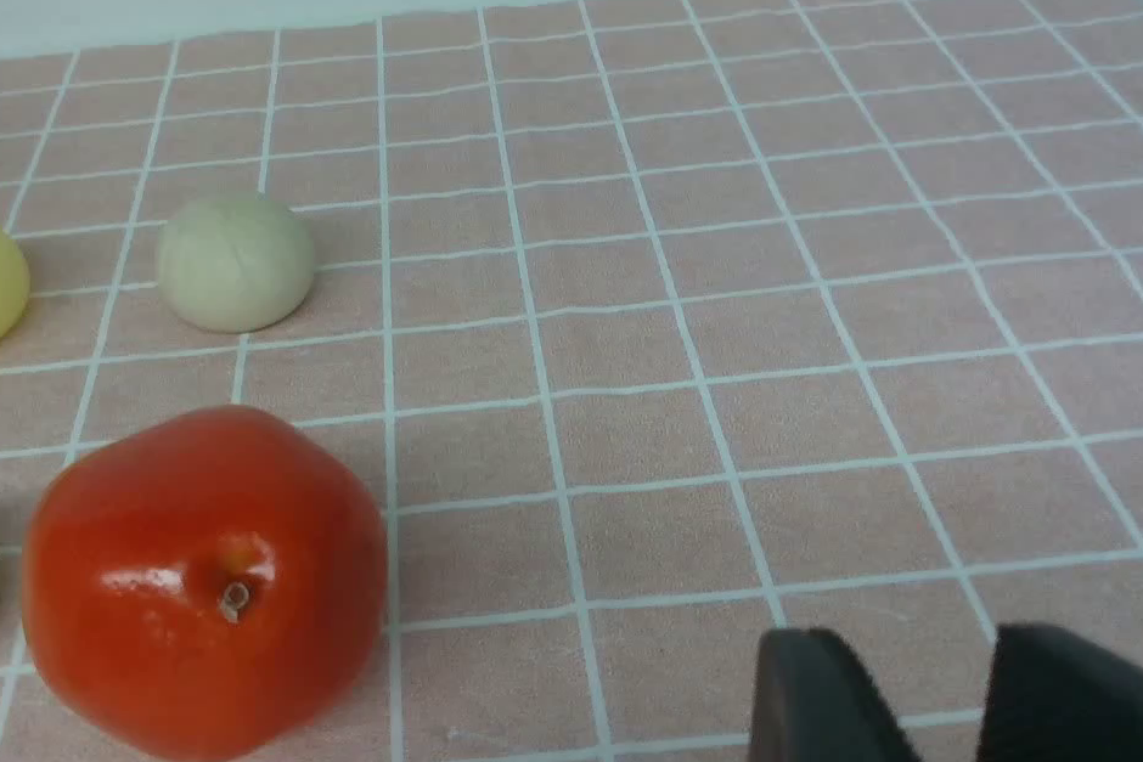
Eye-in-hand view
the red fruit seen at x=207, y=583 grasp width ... 76 mm.
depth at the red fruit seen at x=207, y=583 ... 212 mm.
